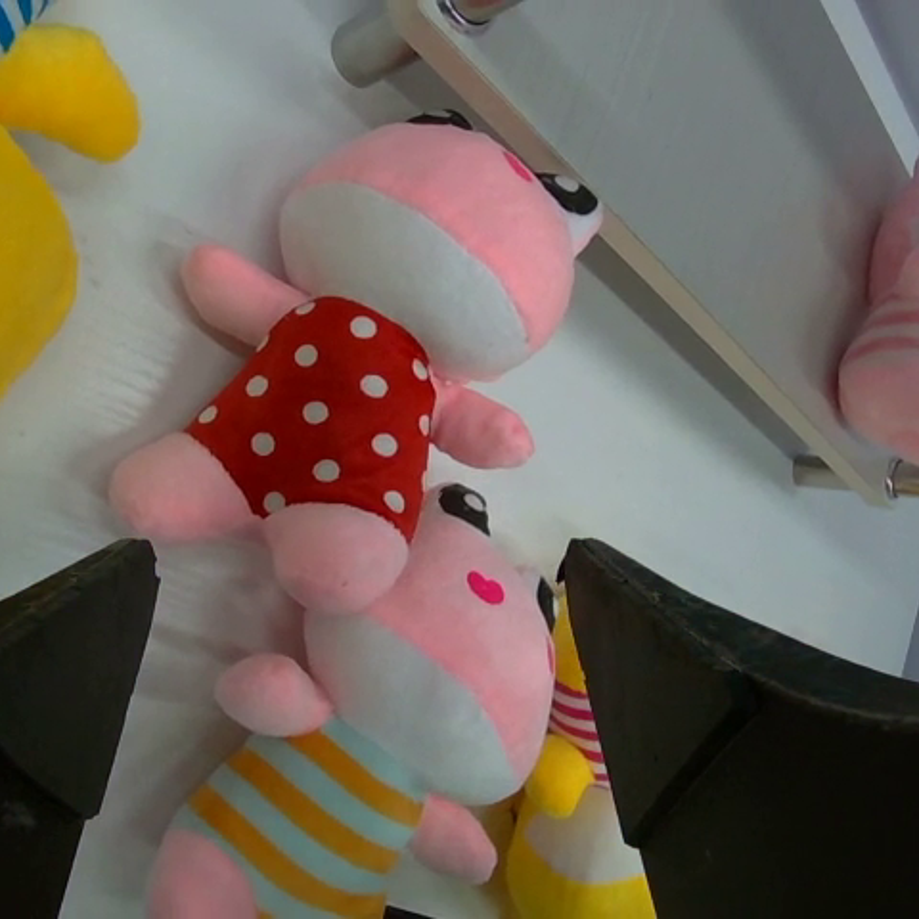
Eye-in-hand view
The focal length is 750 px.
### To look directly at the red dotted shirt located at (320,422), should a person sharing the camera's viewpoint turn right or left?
left

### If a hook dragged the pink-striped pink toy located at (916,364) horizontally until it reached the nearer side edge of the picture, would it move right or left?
right

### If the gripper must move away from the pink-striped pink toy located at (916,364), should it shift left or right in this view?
left

